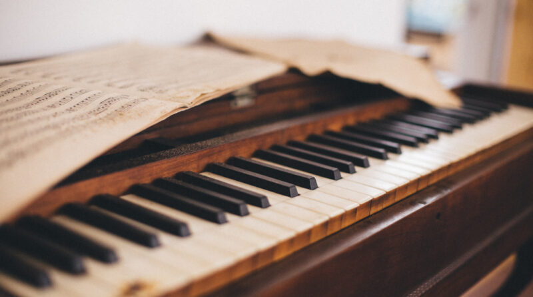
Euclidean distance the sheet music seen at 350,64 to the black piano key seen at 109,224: 48.7 centimeters
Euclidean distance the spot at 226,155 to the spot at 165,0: 36.5 centimeters
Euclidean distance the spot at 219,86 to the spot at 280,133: 10.3 centimeters
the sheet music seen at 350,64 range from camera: 93.9 centimeters
